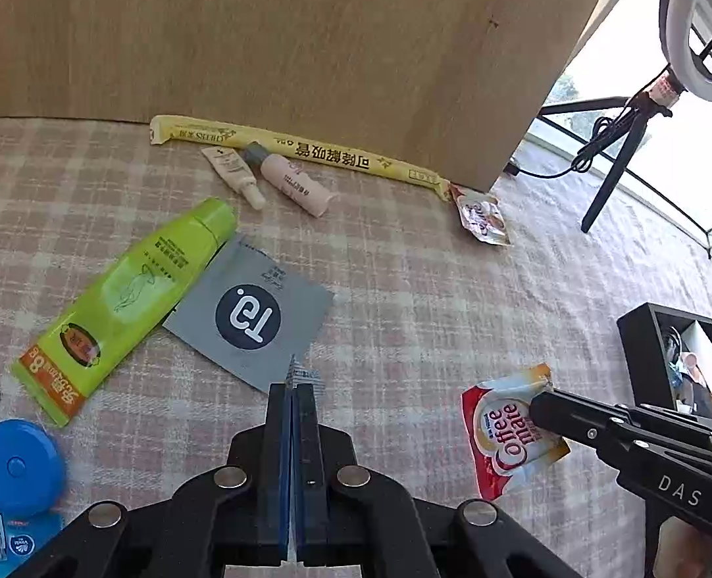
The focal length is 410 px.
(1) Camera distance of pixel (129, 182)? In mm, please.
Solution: The camera is 233 millimeters from pixel (129, 182).
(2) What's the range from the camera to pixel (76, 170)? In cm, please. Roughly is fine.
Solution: 22 centimeters or so.
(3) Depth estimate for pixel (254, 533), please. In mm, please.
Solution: Pixel (254, 533) sits about 63 millimeters away.
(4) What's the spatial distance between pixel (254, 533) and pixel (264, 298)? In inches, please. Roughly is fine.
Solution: approx 7 inches
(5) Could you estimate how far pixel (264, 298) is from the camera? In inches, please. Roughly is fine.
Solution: Estimated at 9 inches.
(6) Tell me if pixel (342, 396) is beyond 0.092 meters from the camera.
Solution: yes
